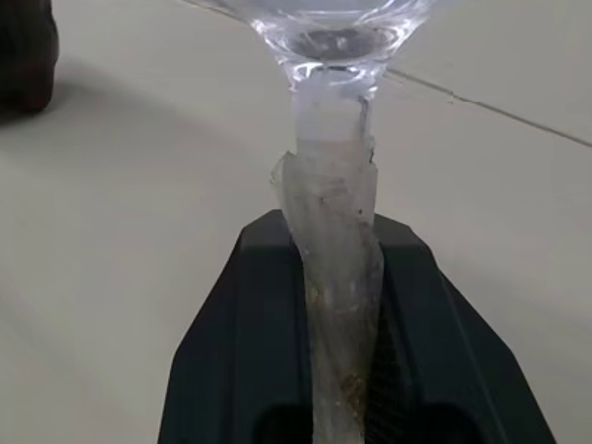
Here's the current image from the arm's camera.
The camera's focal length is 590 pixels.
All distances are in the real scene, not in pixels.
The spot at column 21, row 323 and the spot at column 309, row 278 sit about 11cm from each other.
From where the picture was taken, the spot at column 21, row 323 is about 15cm away.
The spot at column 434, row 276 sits 7cm from the camera.
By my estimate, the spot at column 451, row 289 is 8cm from the camera.
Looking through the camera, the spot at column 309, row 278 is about 7cm away.
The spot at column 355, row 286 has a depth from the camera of 7cm.
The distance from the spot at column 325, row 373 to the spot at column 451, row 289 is 2cm.
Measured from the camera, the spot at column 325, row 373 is 7cm away.
